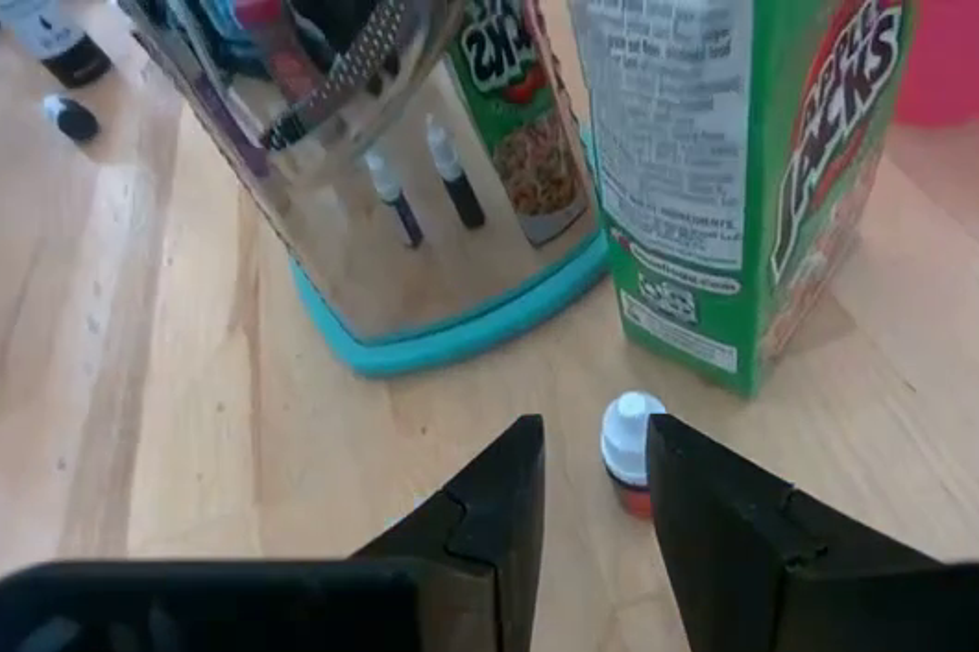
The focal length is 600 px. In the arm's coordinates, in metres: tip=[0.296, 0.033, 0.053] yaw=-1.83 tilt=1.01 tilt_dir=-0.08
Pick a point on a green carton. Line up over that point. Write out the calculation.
Green carton: pixel (756, 167)
Spot straight below the gripper: (636, 535)
Gap right in the picture ~ 0.036 m
Gap up in the picture ~ 0.032 m
Picture right, in the arm's axes = (cos(yaw), sin(yaw)) = (cos(-1.83), sin(-1.83)) = (-0.256, -0.967)
Picture up, in the arm's axes = (-sin(yaw), cos(yaw)) = (0.967, -0.256)
Move = gap right * picture right + gap up * picture up = 0.036 * (-0.256, -0.967) + 0.032 * (0.967, -0.256) = (0.022, -0.043) m
Target = tip + move = (0.296, 0.033) + (0.022, -0.043) = (0.318, -0.010) m
Distance to move = sqrt(0.022**2 + (-0.043)**2) = 0.048 m
Already lined up (within 0.02 m)? 0.048 >= 0.02, so no
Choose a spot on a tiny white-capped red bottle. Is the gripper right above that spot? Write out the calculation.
Tiny white-capped red bottle: pixel (630, 453)
Spot straight below the gripper: (636, 535)
Gap right in the picture ~ 0.005 m
Gap up in the picture ~ 0.006 m
Picture right, in the arm's axes = (cos(yaw), sin(yaw)) = (cos(-1.83), sin(-1.83)) = (-0.256, -0.967)
Picture up, in the arm's axes = (-sin(yaw), cos(yaw)) = (0.967, -0.256)
Move = gap right * picture right + gap up * picture up = 0.005 * (-0.256, -0.967) + 0.006 * (0.967, -0.256) = (0.005, -0.006) m
Target = tip + move = (0.296, 0.033) + (0.005, -0.006) = (0.301, 0.027) m
Distance to move = sqrt(0.005**2 + (-0.006)**2) = 0.008 m
Lined up (within 0.02 m)? 0.008 < 0.02, so yes
